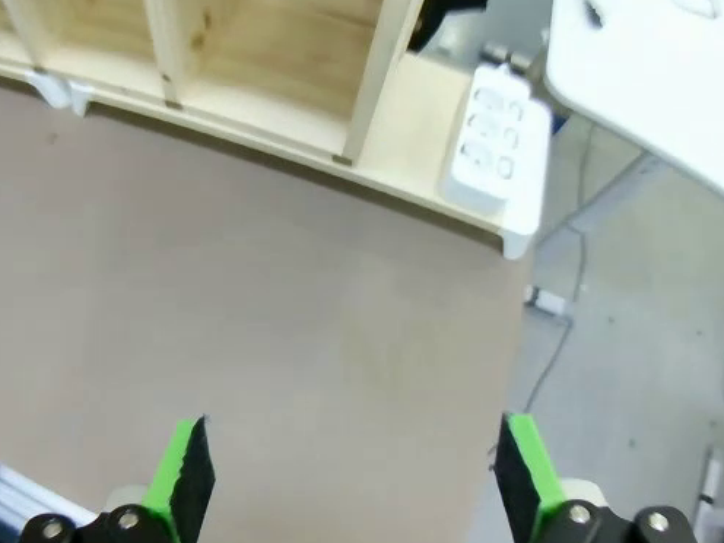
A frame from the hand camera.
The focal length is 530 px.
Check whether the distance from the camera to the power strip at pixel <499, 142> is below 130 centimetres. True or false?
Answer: true
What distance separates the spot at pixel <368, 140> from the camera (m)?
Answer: 0.554
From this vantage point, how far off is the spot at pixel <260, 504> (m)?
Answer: 0.456
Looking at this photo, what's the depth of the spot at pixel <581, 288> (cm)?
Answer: 166.7
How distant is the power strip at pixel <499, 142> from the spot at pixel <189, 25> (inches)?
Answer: 13.3
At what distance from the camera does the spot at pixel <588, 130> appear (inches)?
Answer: 76.0
